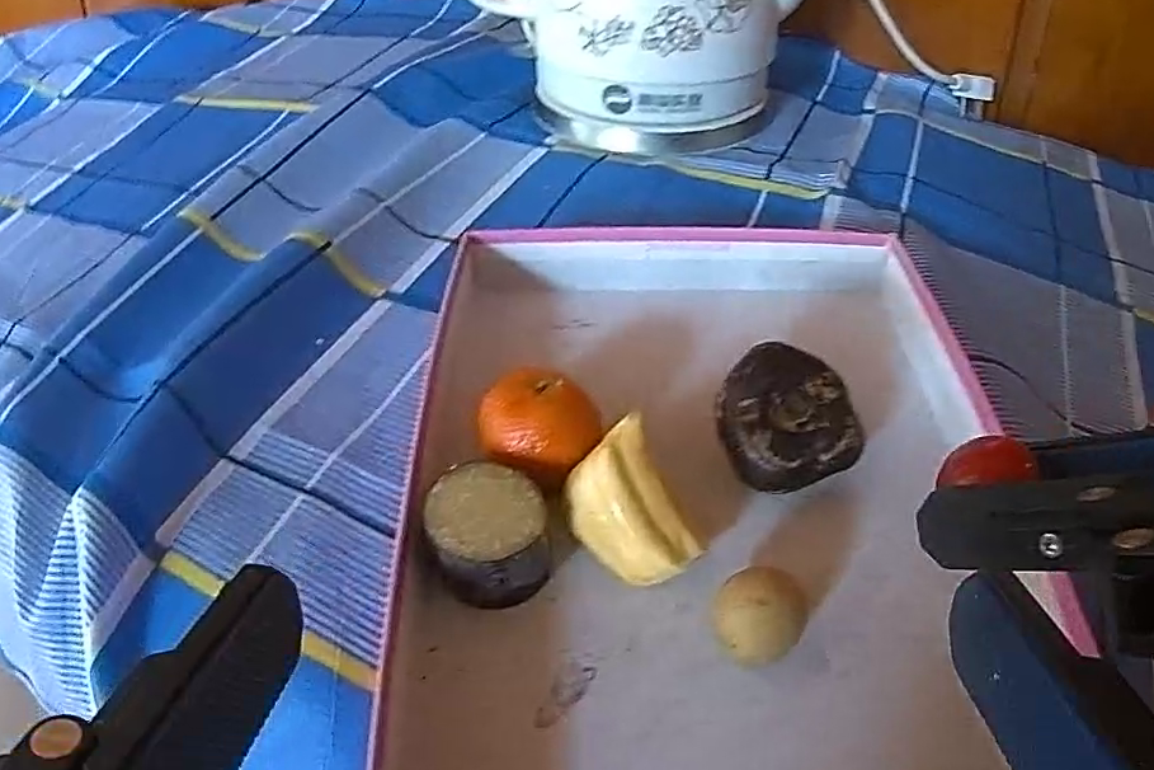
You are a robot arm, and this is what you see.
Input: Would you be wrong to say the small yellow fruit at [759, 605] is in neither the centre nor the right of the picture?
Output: Yes.
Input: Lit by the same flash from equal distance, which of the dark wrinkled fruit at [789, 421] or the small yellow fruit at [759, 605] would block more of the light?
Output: The dark wrinkled fruit.
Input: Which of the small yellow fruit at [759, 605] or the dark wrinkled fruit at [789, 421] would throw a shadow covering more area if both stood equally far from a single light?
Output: The dark wrinkled fruit.
